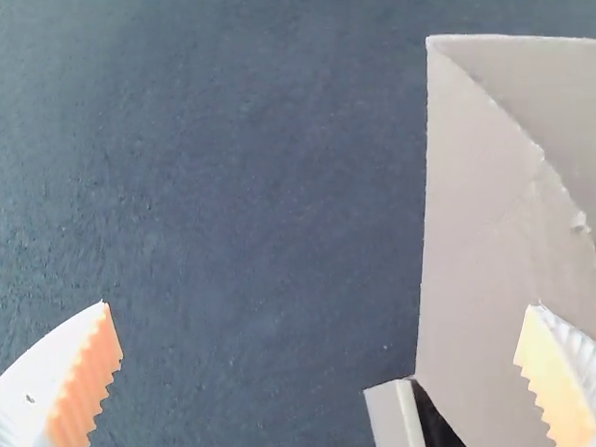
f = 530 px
Quick one: depth of pixel (217, 230)? (in centimetres)

31 cm

how far away is pixel (251, 240) from the camera in this shot
(in centimetres)

30 cm

Along the viewing direction, how far away is pixel (190, 128)? (in centimetres)

33 cm

